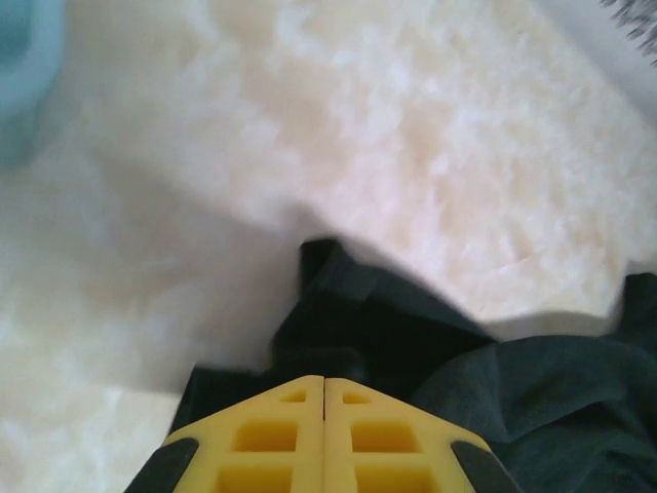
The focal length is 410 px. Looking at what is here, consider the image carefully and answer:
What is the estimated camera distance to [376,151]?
0.250 m

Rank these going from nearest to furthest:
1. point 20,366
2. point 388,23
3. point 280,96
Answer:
point 20,366, point 280,96, point 388,23

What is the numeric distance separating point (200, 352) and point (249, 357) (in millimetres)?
24

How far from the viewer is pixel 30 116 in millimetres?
154

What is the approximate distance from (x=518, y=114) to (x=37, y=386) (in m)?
0.378

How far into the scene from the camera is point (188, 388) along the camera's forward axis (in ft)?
0.546

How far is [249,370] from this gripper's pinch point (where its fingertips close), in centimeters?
10.4

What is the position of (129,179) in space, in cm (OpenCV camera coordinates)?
(-8.2, -3.0, 17.1)

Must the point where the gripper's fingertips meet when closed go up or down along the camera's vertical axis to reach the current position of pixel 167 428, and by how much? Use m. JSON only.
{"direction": "down", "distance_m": 0.040}

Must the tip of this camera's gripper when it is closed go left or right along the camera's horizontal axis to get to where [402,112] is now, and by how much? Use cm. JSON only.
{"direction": "right", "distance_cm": 5.3}

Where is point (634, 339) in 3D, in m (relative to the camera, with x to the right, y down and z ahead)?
(0.304, 0.087, 0.387)

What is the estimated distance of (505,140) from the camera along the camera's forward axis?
0.329 m

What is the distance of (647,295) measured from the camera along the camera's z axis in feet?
1.348

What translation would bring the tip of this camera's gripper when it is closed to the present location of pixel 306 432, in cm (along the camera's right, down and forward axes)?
(-0.3, -0.4, -2.7)

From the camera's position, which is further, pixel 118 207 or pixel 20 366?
pixel 118 207

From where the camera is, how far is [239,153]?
0.656 ft

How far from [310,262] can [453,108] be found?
0.572ft

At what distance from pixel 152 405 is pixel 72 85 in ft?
0.442

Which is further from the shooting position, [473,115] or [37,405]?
[473,115]

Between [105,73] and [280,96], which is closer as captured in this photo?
[105,73]

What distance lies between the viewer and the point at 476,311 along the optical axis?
283mm

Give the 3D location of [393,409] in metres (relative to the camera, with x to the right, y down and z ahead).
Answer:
(0.013, 0.029, 0.074)

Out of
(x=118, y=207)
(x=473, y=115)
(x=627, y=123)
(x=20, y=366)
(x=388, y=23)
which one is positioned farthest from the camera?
(x=627, y=123)

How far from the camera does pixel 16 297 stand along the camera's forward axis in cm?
14.5

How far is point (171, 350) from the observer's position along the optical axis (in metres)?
0.171

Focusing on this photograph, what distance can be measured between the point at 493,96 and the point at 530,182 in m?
0.079

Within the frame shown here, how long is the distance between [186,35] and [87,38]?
44 mm
